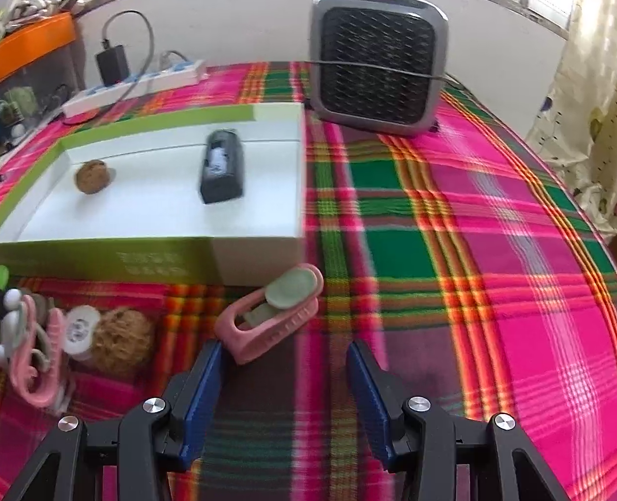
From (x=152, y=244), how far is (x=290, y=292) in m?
0.063

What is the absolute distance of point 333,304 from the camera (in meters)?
0.141

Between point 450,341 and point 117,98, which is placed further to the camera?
point 117,98

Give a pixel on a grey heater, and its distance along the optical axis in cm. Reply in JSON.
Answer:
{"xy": [378, 63], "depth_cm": 20.7}

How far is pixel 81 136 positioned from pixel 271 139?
18.4 cm

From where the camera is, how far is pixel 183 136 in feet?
0.745

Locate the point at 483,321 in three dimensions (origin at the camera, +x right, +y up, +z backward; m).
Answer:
(0.091, -0.035, -0.135)

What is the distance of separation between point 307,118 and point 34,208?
0.271 metres

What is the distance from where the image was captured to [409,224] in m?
0.179

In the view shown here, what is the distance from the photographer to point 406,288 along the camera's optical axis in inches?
5.83

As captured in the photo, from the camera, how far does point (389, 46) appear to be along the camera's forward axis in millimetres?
193

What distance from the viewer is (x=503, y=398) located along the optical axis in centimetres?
10.7

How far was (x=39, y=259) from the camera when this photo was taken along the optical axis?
0.415 feet

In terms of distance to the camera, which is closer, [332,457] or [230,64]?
[332,457]

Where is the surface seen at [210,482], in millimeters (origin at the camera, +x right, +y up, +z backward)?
(-35, -88, -85)

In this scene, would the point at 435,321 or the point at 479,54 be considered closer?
the point at 435,321

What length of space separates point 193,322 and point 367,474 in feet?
0.334

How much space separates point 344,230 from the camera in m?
0.173
